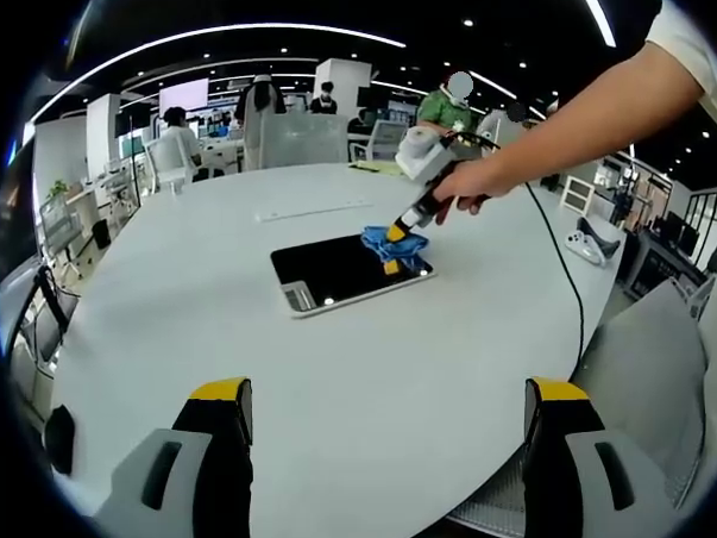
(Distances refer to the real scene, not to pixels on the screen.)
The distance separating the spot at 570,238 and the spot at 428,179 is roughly 563 mm.
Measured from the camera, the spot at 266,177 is 881 mm away.
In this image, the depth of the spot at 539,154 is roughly 207 mm.
